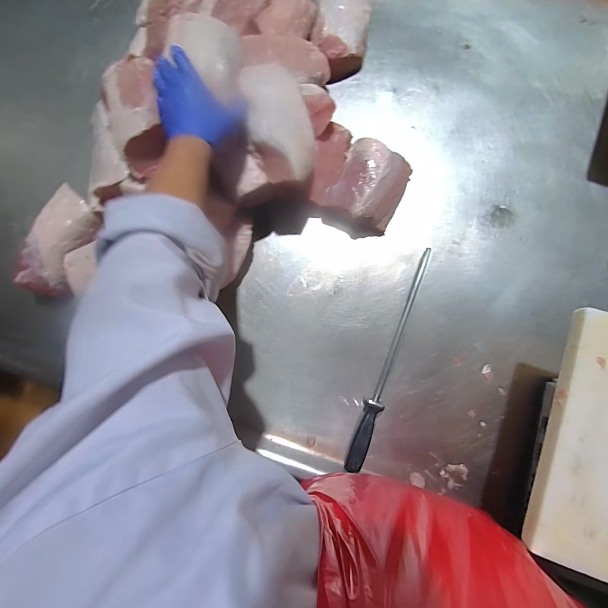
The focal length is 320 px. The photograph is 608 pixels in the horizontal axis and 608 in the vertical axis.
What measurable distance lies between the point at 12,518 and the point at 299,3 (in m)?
0.860

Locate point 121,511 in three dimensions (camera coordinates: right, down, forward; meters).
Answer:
(-0.092, 0.105, 0.161)

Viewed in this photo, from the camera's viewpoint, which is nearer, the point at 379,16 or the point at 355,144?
the point at 355,144

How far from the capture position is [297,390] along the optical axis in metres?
0.615

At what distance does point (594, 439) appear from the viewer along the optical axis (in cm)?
37.8

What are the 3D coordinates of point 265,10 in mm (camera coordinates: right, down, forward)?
(-76, -578, 629)

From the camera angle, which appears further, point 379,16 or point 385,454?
point 379,16

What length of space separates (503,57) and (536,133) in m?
0.169

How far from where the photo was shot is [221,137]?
44.1 centimetres

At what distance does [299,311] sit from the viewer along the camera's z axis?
2.030ft

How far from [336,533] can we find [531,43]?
2.918 feet

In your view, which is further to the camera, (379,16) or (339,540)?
(379,16)

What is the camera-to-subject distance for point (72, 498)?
15.6 centimetres

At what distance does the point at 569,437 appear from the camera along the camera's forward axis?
38.3 cm

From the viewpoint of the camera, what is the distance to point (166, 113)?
455 millimetres

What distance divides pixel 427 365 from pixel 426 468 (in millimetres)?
182

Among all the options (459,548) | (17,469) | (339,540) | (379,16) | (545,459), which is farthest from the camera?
(379,16)

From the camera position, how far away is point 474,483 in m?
0.554

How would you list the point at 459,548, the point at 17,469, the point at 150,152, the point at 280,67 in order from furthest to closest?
the point at 280,67, the point at 150,152, the point at 459,548, the point at 17,469

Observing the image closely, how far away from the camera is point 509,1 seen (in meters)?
0.637

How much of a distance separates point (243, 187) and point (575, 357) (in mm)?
527

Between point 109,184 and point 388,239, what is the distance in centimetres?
51.3

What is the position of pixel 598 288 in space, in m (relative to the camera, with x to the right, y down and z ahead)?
(0.526, -0.027, 0.571)
